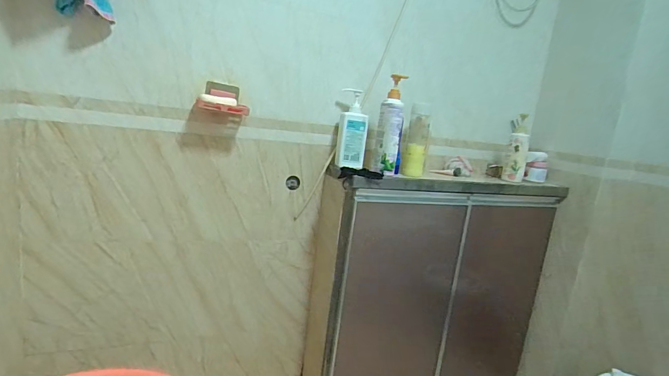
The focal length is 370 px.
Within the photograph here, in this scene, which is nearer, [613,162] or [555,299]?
[613,162]

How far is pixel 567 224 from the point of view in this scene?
4.014 feet

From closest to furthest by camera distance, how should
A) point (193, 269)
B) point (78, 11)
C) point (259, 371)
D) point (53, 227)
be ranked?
point (78, 11) → point (53, 227) → point (193, 269) → point (259, 371)

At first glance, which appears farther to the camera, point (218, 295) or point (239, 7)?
point (218, 295)

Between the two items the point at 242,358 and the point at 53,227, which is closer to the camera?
the point at 53,227

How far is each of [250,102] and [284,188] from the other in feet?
0.848

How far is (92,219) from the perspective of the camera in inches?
36.21

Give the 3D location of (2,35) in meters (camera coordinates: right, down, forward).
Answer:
(-0.675, -0.311, 0.760)

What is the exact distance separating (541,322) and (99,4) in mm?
1582

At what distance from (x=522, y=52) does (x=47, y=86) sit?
1.323 metres

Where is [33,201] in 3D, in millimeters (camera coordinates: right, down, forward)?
(-699, 32, 867)

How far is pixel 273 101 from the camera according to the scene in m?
1.013

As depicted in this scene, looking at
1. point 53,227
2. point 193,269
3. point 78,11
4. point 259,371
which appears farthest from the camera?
point 259,371

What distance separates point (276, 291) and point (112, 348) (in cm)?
45.6

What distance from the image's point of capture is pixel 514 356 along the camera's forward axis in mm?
1415

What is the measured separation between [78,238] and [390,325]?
1.160 m

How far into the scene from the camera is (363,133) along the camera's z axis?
3.439ft

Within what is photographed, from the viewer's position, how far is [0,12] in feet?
2.443

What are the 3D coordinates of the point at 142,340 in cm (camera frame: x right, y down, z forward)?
(-52.7, 41.8, 102.4)

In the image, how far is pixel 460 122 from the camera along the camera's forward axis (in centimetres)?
129.1

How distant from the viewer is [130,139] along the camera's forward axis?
0.909 metres

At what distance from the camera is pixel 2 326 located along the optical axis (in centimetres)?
79.5

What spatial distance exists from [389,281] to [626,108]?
3.418 feet
